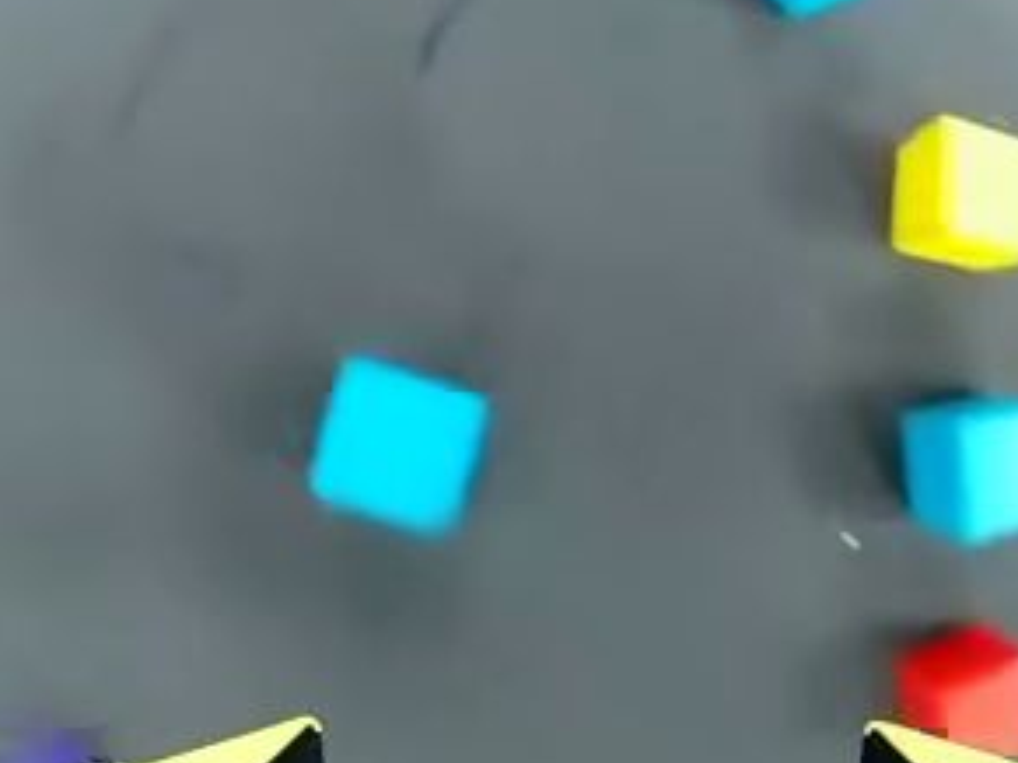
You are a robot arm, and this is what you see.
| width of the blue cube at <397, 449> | 0.03 meters. |
